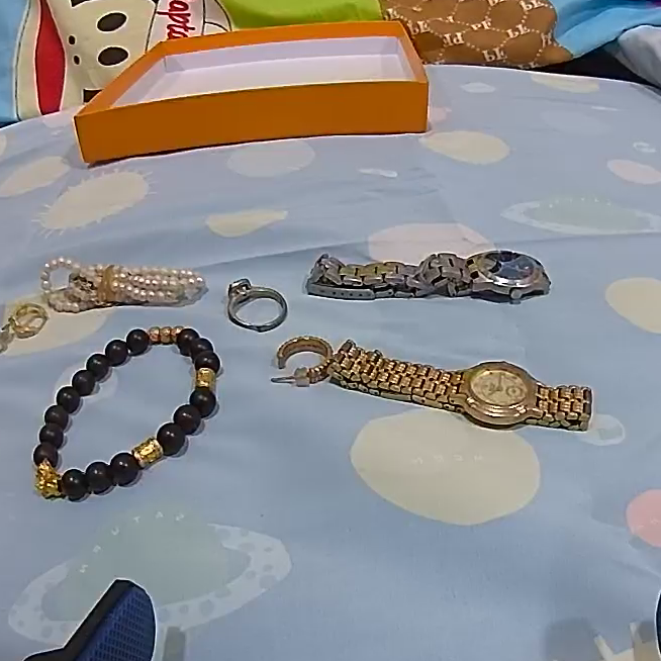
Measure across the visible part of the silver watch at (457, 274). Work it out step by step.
True span ≈ 8.4 cm
Opposite edges: (310, 272), (547, 276)
Apparent span = √((547 - 310)² + (276 - 272)²) = 237 px
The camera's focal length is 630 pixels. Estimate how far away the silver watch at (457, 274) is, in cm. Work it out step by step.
Depth = focal length · true span / apparent span = 630 · 8.4 / 237 = 22.3 cm
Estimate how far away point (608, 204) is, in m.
0.269
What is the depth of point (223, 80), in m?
0.418
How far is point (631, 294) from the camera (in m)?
0.217
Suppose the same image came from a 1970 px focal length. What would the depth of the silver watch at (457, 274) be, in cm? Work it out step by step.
Depth = focal length · true span / apparent span = 1970 · 8.4 / 237 = 69.8 cm
